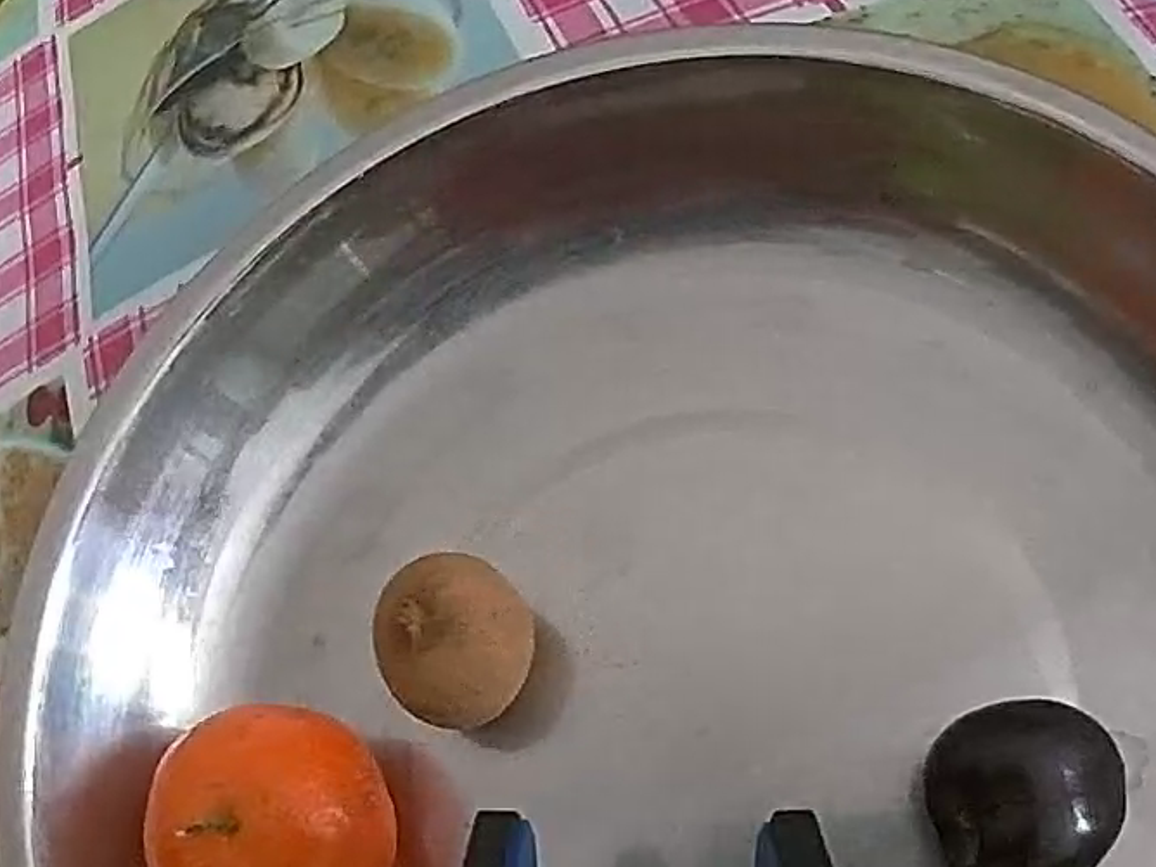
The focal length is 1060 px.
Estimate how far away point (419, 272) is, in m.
0.19
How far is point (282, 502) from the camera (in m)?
0.19
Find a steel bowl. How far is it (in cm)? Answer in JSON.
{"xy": [857, 393], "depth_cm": 18.2}
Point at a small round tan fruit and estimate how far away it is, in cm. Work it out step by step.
Location: (452, 635)
Opposite edges: (395, 572), (507, 707)
Span in the image = √((507 - 395)² + (707 - 572)²) = 175 px
Physical span ≈ 2.8 cm
Depth = focal length · physical span / span in the image = 1060 · 2.8 / 175 = 17.0 cm
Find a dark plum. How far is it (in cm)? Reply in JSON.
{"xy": [1020, 784], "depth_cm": 13.7}
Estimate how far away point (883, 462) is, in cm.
17.8
